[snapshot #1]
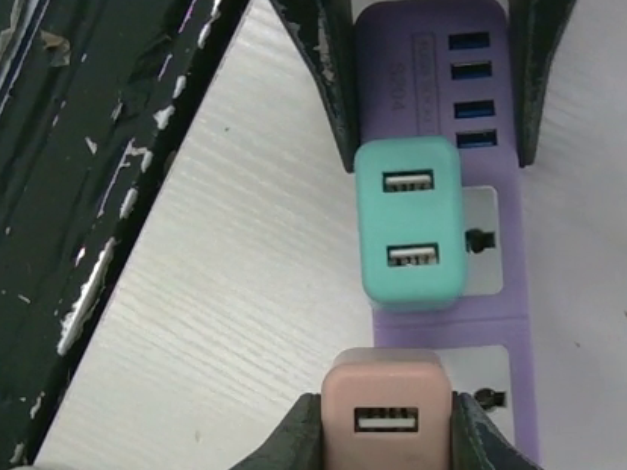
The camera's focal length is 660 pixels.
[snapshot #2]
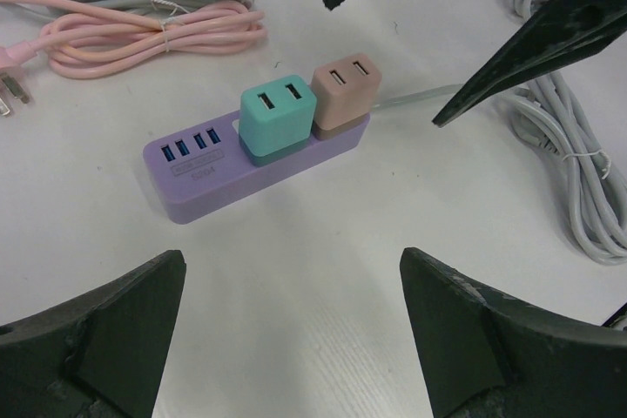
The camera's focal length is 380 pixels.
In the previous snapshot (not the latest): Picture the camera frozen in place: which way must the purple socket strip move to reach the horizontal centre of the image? left
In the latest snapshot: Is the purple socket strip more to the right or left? left
